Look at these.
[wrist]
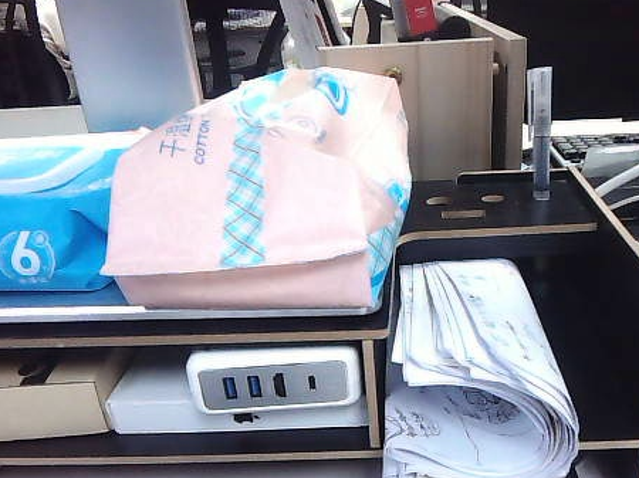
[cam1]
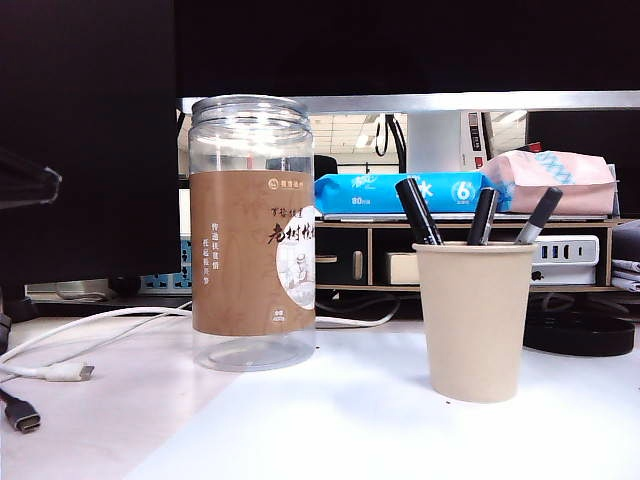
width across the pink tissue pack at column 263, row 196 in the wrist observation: 14 centimetres.
